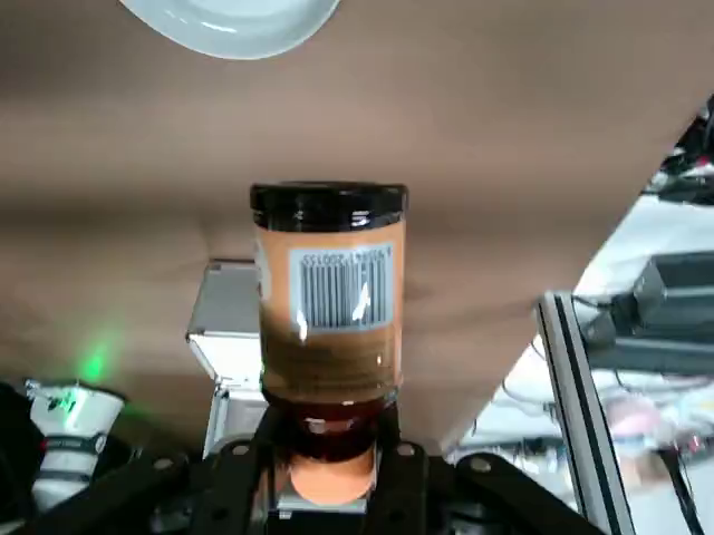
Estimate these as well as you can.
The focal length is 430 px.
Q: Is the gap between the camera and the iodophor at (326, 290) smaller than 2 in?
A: no
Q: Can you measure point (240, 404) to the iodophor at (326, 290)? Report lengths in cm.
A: 62.0 cm
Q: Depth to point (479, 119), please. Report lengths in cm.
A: 39.8 cm
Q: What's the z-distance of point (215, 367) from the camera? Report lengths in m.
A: 0.615 m
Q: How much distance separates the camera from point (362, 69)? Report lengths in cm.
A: 36.2 cm
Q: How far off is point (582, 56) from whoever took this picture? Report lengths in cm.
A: 34.5 cm
